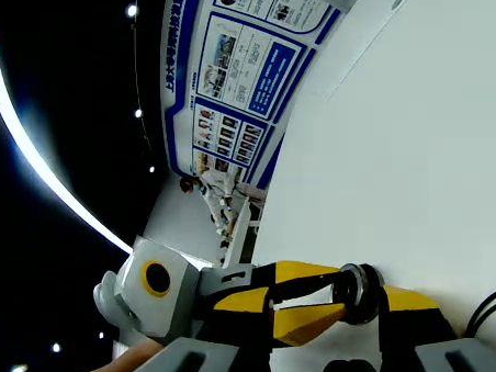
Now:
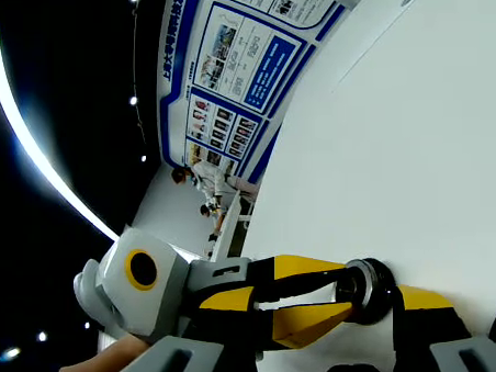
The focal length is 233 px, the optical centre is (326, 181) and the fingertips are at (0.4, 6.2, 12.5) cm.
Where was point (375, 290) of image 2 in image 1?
[366, 291]
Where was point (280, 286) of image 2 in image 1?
[284, 288]
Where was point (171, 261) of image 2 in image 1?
[183, 270]
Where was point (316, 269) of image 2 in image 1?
[313, 273]
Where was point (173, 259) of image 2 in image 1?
[185, 267]
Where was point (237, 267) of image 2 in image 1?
[243, 273]
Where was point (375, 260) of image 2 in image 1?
[366, 265]
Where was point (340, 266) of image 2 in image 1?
[335, 270]
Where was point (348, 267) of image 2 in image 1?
[342, 271]
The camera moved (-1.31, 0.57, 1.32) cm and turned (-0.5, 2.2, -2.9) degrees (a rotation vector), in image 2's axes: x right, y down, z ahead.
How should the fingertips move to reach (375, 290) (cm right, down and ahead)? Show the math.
Match in image 1: (366, 291)
Lens distortion: too large to triangulate
Depth ≈ 11.8 cm
Right of the camera ≈ 2.8 cm
Down from the camera ≈ 6.1 cm
From the fingertips = (right, down, depth) − fingertips = (2.8, 6.1, 11.8) − (0.4, 6.2, 12.5) = (2.4, -0.1, -0.7) cm
Would closing now pinch that exact spot? maybe
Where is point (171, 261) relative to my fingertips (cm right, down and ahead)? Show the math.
Match in image 1: (183, 270)
Lens distortion: too large to triangulate
Depth ≈ 13.3 cm
Right of the camera ≈ -11.1 cm
Down from the camera ≈ 5.8 cm
From the fingertips = (right, down, depth) − fingertips = (-11.1, 5.8, 13.3) − (0.4, 6.2, 12.5) = (-11.5, -0.4, 0.8) cm
Would closing now pinch that exact spot? no
